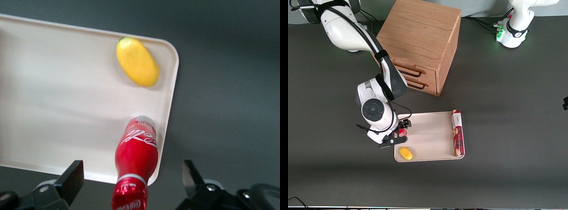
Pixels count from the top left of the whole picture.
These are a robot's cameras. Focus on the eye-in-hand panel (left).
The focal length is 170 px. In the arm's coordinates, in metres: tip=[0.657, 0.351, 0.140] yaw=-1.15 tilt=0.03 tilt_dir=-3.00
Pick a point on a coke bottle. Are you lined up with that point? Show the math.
Coke bottle: at (136, 157)
Where the gripper would land: (132, 159)
Offset right in the image: about 0.004 m
Offset up in the image: about -0.002 m
Image right, in the arm's axes = (cos(yaw), sin(yaw)) = (cos(-1.15), sin(-1.15)) = (0.408, -0.913)
Image up, in the arm's axes = (-sin(yaw), cos(yaw)) = (0.913, 0.408)
Move = offset right * image right + offset up * image up = 0.004 * (0.408, -0.913) + (-0.002) * (0.913, 0.408) = (0.000, -0.004) m
Target = tip + move = (0.657, 0.351) + (0.000, -0.004) = (0.657, 0.347) m
Length of the move = sqrt(0.000^2 + (-0.004)^2) = 0.004 m
Lined up (within 0.02 m)? 0.004 < 0.02, so yes
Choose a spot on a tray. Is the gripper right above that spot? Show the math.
Tray: at (65, 96)
Where the gripper would land: (132, 159)
Offset right in the image: about -0.127 m
Offset up in the image: about 0.047 m
Image right, in the arm's axes = (cos(yaw), sin(yaw)) = (cos(-1.15), sin(-1.15)) = (0.408, -0.913)
Image up, in the arm's axes = (-sin(yaw), cos(yaw)) = (0.913, 0.408)
Move = offset right * image right + offset up * image up = -0.127 * (0.408, -0.913) + 0.047 * (0.913, 0.408) = (-0.009, 0.135) m
Target = tip + move = (0.657, 0.351) + (-0.009, 0.135) = (0.648, 0.486) m
Length of the move = sqrt((-0.009)^2 + 0.135^2) = 0.135 m
Lined up (within 0.02 m)? 0.135 >= 0.02, so no
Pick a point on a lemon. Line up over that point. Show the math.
Lemon: at (137, 61)
Where the gripper would land: (132, 159)
Offset right in the image: about 0.004 m
Offset up in the image: about 0.099 m
Image right, in the arm's axes = (cos(yaw), sin(yaw)) = (cos(-1.15), sin(-1.15)) = (0.408, -0.913)
Image up, in the arm's axes = (-sin(yaw), cos(yaw)) = (0.913, 0.408)
Move = offset right * image right + offset up * image up = 0.004 * (0.408, -0.913) + 0.099 * (0.913, 0.408) = (0.092, 0.037) m
Target = tip + move = (0.657, 0.351) + (0.092, 0.037) = (0.749, 0.388) m
Length of the move = sqrt(0.092^2 + 0.037^2) = 0.099 m
Already lined up (within 0.02 m)? 0.099 >= 0.02, so no
